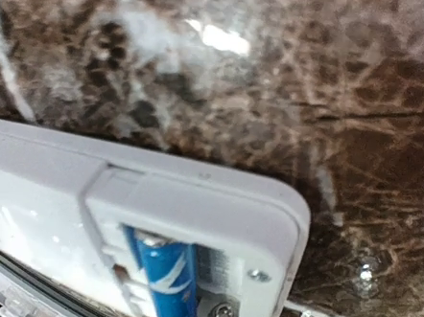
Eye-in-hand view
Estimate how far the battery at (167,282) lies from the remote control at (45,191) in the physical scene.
28 mm
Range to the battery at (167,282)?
58 mm
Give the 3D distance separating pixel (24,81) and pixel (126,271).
46 mm
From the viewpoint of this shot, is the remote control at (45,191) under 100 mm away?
yes
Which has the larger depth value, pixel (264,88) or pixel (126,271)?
pixel (126,271)
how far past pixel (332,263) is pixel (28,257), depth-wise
21 mm
